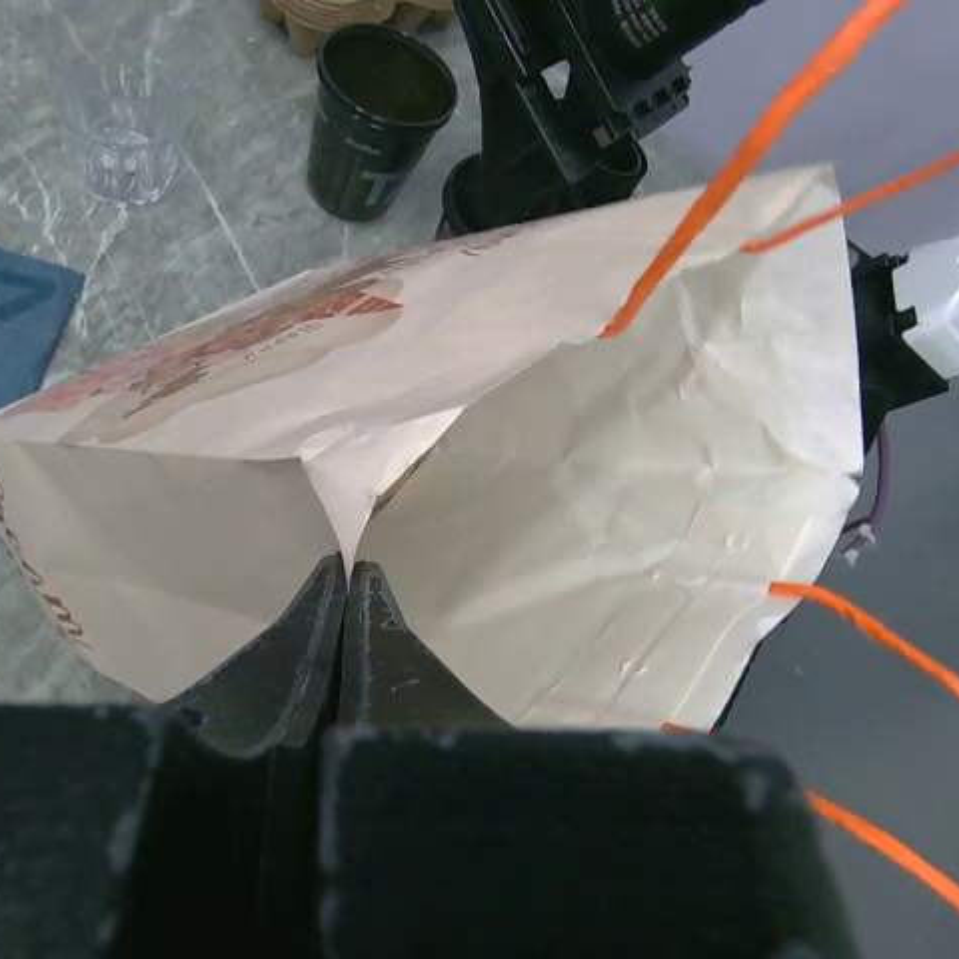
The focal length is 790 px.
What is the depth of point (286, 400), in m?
0.168
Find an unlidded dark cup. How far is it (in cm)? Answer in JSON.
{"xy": [384, 122], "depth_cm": 45.6}
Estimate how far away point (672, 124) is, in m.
0.729
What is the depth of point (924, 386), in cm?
43.6
